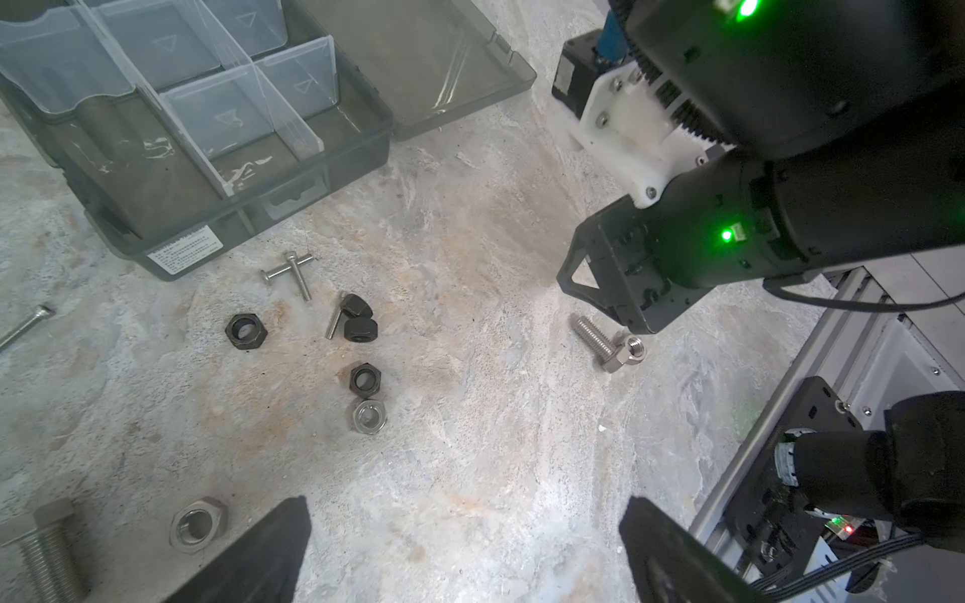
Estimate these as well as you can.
Measured from the fingertips, the silver nut at pixel column 199, row 522 is 0.187 m away.
The thin screw at pixel column 306, row 258 lies roughly 0.218 m from the fingertips.
